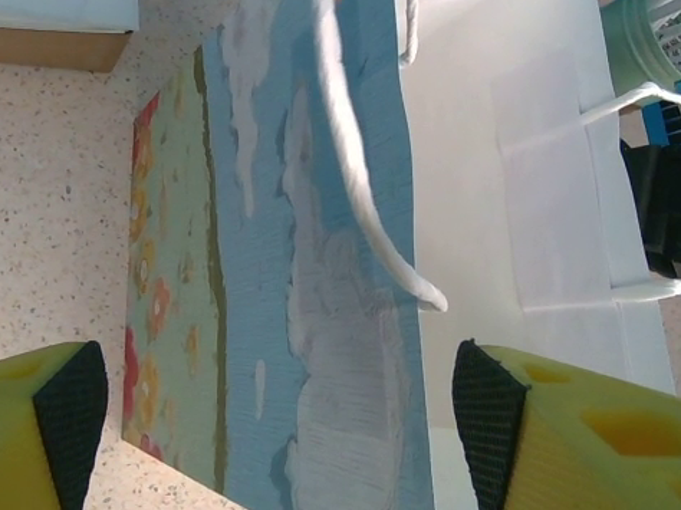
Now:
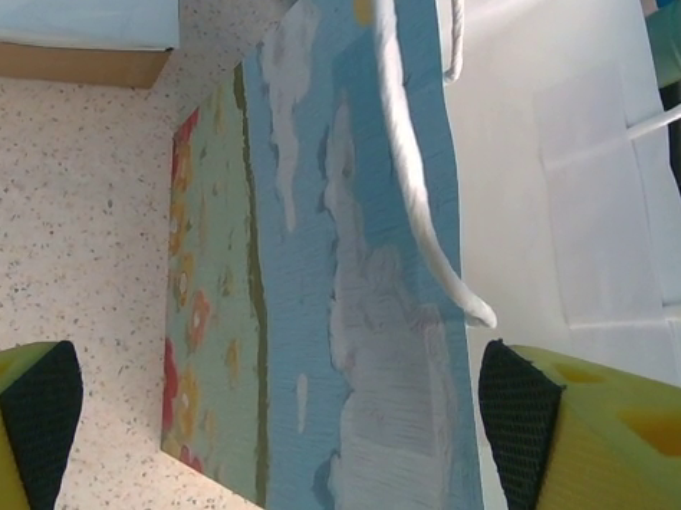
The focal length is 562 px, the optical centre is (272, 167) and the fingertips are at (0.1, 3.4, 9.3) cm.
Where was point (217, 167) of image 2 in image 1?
[177, 152]
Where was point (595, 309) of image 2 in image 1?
[548, 292]
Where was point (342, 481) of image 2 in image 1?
[299, 467]
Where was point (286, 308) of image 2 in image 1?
[245, 294]
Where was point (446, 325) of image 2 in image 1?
[399, 309]
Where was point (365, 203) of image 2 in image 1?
[322, 187]
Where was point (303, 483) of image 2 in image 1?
[261, 469]
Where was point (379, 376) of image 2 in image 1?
[335, 361]
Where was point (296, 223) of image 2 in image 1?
[255, 208]
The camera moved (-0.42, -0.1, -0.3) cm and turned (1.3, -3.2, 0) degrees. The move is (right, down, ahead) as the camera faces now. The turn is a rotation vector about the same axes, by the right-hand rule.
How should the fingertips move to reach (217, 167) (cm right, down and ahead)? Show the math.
Same point in image 1: (177, 152)
Lens distortion: small
Corrected for the turn = (177, 152) rotated by (-1.3, 3.2, 0) degrees = (209, 165)
Shift in x = 209 - 217 = -8 px, too small to triangulate
Estimated depth ≈ 31.2 cm
Right of the camera = (x - centre x) * depth / focal length = (217 - 272) * 31.2 / 562 = -3.1 cm
Down from the camera = (y - centre y) * depth / focal length = (167 - 167) * 31.2 / 562 = 0.0 cm
Offset = (right, down, depth) - fingertips = (-3.1, 0.0, 31.2) - (0.1, 3.4, 9.3) = (-3.2, -3.4, 21.9) cm
Between the fingers? no
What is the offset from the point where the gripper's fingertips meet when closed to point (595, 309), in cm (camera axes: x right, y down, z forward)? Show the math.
Same point in image 1: (548, 292)
Lens distortion: small
Corrected for the turn = (548, 292) rotated by (-1.3, 3.2, 0) degrees = (590, 309)
Shift in x = 590 - 595 = -5 px, too small to triangulate
Estimated depth ≈ 21.5 cm
Right of the camera ≈ 12.5 cm
Down from the camera ≈ 5.5 cm
Offset = (right, down, depth) - fingertips = (12.5, 5.5, 21.5) - (0.1, 3.4, 9.3) = (12.4, 2.1, 12.2) cm
Between the fingers? no
